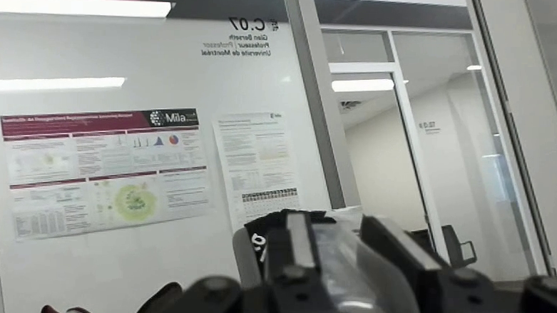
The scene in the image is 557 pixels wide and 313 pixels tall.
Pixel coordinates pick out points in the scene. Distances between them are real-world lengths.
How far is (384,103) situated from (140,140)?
212.8 cm

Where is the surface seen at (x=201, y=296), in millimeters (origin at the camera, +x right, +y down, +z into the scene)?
(-17, 31, 112)

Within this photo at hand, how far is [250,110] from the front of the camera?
2296mm

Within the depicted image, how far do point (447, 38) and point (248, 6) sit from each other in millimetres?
2130

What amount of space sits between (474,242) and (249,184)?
2116 millimetres

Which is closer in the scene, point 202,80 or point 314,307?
point 314,307

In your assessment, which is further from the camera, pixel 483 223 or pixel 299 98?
pixel 483 223

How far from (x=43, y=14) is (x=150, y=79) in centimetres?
45.4

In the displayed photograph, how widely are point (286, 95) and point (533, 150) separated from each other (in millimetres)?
1343

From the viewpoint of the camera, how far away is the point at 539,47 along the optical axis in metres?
3.143

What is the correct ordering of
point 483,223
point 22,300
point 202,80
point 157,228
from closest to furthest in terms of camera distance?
point 22,300 < point 157,228 < point 202,80 < point 483,223

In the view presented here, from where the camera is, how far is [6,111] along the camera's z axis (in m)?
1.775

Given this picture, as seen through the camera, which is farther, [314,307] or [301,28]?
[301,28]

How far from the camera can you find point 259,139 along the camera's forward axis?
227.7 centimetres

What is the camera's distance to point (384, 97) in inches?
145.73

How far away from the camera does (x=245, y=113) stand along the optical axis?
2.276 m

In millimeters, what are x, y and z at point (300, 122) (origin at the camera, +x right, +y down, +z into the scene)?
(98, -155, 2418)

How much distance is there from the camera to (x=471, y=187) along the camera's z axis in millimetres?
3755

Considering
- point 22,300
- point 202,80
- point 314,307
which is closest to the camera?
point 314,307

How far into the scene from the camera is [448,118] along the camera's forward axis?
12.580ft

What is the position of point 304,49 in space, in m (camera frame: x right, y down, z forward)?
(0.116, -0.500, 2.508)

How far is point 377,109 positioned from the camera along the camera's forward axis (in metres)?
3.666

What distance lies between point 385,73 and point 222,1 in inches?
62.57
